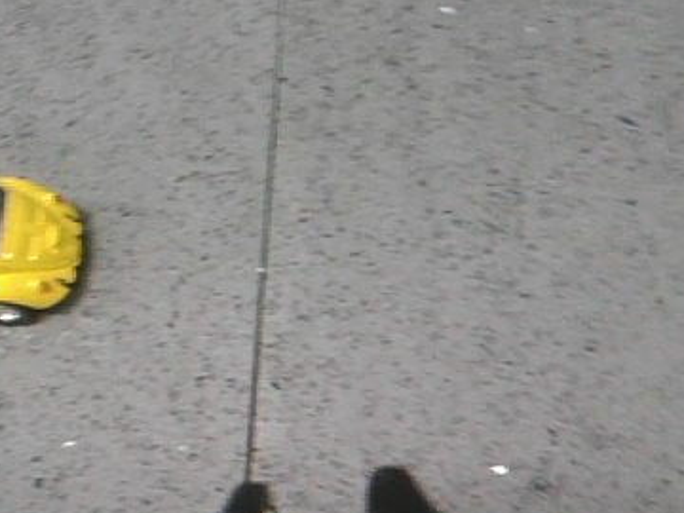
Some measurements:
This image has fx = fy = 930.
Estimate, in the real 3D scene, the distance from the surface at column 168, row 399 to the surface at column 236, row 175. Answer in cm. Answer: About 8.5cm
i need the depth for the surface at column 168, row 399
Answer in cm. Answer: About 28.5cm
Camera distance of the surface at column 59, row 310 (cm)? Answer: About 30.5cm
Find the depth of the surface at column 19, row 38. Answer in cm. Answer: About 36.7cm
